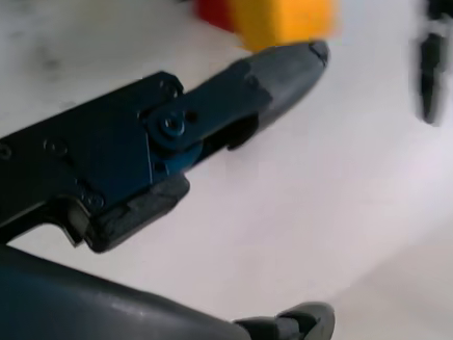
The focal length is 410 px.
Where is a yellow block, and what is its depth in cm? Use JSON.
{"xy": [274, 10], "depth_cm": 24.4}
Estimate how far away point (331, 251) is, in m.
0.662
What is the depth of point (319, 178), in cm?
53.4
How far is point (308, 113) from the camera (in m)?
0.454
